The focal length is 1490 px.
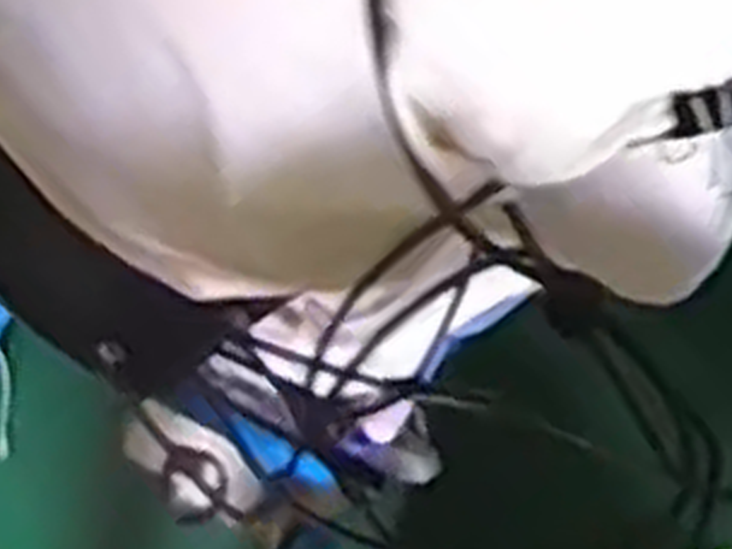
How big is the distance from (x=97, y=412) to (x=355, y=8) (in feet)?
3.290

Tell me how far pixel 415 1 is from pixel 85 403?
3.338 feet

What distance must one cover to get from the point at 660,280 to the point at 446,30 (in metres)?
0.228

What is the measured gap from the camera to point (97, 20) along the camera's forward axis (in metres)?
0.505

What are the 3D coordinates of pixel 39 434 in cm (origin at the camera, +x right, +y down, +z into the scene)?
(-30.6, 15.1, 138.0)

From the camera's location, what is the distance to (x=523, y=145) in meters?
0.463

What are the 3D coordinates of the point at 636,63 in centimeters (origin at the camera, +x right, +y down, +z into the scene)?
(8.1, -6.4, 46.3)

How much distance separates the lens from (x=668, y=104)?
0.484m

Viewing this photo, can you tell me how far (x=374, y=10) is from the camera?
0.422m

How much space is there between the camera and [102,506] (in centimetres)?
137.2

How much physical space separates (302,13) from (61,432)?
1006 mm

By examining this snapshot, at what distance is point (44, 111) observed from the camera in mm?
599

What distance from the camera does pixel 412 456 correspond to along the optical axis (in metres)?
1.154

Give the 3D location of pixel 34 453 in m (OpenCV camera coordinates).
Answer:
(-0.310, 0.169, 1.380)

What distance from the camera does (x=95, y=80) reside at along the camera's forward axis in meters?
0.540

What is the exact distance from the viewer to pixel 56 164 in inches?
25.16
